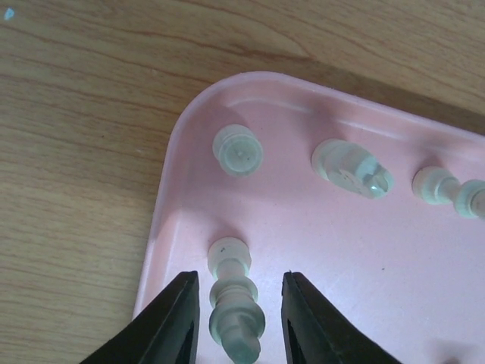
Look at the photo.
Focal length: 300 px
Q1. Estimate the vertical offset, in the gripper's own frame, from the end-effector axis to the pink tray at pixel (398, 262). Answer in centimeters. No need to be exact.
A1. Down: 2 centimeters.

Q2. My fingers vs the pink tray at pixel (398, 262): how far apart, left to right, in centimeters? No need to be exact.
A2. Right: 7 centimeters.

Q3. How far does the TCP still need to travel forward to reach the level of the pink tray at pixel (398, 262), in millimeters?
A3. Roughly 40 millimeters.

